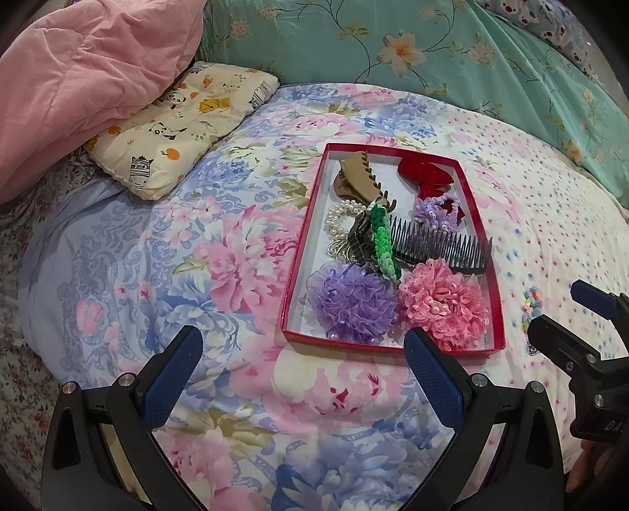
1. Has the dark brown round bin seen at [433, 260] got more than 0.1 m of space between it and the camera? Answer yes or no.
not in frame
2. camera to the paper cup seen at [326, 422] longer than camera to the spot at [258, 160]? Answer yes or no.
no paper cup visible
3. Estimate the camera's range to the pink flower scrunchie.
0.184 m
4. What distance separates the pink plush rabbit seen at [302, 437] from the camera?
not in this picture
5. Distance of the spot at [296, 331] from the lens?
0.209 m
